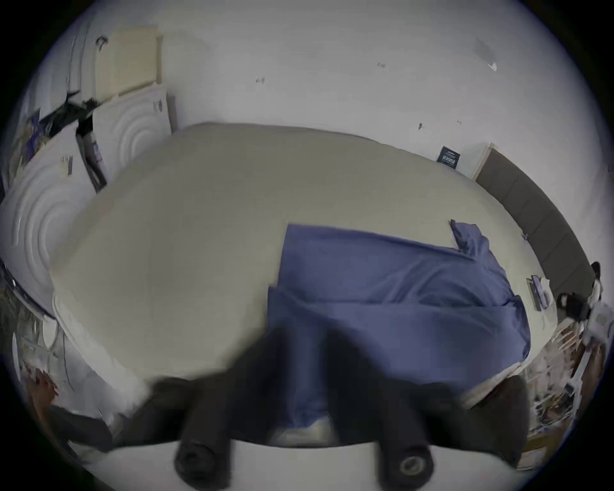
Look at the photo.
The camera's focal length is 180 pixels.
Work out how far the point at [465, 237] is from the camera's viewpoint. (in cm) Depth: 39.1 centimeters.
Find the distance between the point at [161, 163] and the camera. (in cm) Its depth is about 48.7 centimeters.
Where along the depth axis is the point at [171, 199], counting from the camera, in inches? Somewhere near 14.1 inches.
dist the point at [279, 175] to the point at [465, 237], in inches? Somewhere around 22.0 inches.
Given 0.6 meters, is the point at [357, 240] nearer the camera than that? Yep.
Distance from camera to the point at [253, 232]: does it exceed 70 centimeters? Nope.
